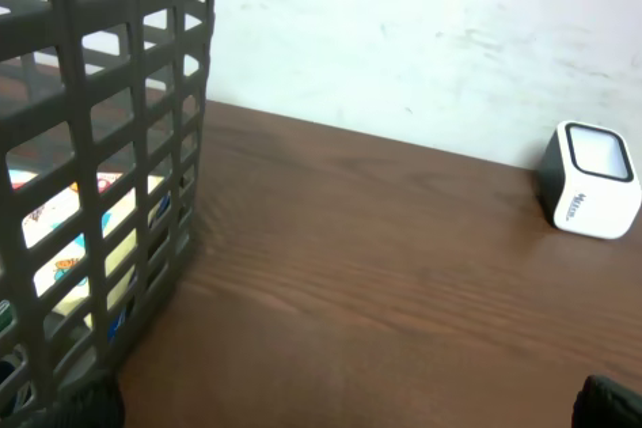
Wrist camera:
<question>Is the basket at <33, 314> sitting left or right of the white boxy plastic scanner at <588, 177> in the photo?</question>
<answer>Left.</answer>
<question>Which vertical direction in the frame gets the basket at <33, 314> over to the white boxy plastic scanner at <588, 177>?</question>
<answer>Up.</answer>
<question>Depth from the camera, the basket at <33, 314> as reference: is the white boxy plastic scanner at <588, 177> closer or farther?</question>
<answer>Farther.</answer>
